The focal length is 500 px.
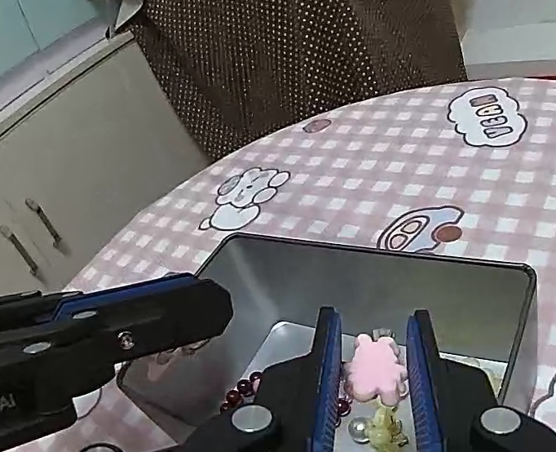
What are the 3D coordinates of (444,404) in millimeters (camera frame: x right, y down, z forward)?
(29, 33, 84)

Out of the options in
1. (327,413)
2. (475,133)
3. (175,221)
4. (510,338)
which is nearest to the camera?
(327,413)

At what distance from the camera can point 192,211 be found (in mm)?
414

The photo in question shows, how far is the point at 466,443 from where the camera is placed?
7.5 cm

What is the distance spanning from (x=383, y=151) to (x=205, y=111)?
0.762 m

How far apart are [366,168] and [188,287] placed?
24.6 centimetres

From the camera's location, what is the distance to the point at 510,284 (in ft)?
0.552

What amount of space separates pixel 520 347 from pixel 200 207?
0.312m

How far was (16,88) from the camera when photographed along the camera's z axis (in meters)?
0.867

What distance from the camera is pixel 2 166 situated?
761mm

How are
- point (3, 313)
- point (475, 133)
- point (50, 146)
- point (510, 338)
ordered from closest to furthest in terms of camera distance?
point (3, 313)
point (510, 338)
point (475, 133)
point (50, 146)

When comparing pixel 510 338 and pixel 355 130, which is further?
pixel 355 130

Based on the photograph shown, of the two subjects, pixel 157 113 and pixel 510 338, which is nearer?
pixel 510 338

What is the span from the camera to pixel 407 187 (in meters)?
0.337

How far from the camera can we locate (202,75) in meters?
1.012

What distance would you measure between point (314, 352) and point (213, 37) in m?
0.903

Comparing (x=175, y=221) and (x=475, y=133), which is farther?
(x=175, y=221)

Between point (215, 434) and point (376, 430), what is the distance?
0.461 feet

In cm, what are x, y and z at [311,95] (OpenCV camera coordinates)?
(5.3, -22.3, 84.0)

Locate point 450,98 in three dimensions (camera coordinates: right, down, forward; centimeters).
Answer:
(14.8, -11.1, 41.0)

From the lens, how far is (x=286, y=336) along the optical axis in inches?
10.57

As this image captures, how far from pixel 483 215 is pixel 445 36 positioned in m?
0.902

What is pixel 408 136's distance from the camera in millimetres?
388
